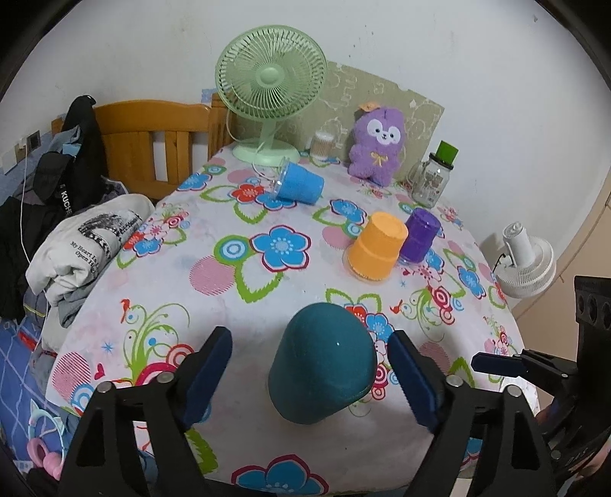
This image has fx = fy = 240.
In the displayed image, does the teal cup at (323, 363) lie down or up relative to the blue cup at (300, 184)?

down

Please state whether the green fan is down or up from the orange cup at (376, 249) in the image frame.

up

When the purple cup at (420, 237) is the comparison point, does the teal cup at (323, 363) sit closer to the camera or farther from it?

closer

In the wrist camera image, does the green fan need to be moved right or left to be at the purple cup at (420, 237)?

right

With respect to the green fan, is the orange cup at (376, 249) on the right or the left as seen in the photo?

right

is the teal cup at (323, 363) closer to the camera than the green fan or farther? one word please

closer

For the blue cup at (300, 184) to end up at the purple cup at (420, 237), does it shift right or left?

right

